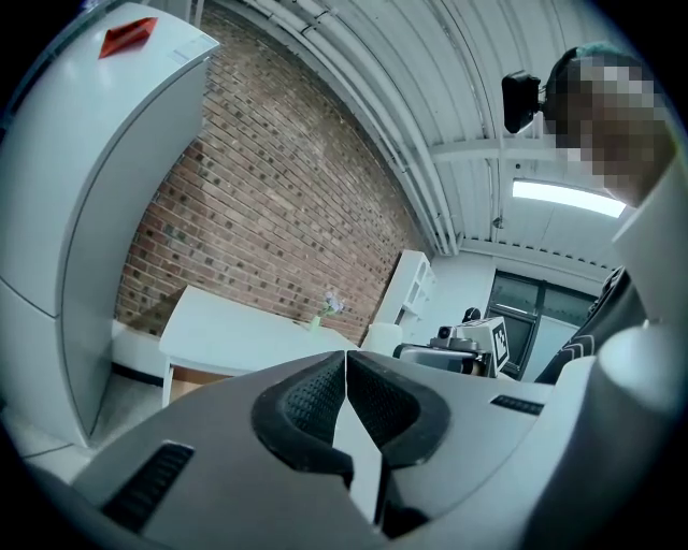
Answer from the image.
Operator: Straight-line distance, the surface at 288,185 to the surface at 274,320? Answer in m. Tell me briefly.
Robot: Roughly 0.97 m.
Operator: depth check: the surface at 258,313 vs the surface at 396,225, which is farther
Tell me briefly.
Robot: I'd go with the surface at 396,225.
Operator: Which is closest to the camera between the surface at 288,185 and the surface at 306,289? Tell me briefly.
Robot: The surface at 288,185 is nearer the lens.
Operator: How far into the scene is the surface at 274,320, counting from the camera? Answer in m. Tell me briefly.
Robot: It's 1.06 m away.
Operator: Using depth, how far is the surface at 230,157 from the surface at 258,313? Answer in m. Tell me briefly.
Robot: That's roughly 1.04 m.
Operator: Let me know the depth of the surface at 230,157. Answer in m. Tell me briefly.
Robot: Estimated at 0.74 m.
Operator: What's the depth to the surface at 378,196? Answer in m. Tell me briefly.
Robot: Estimated at 1.71 m.
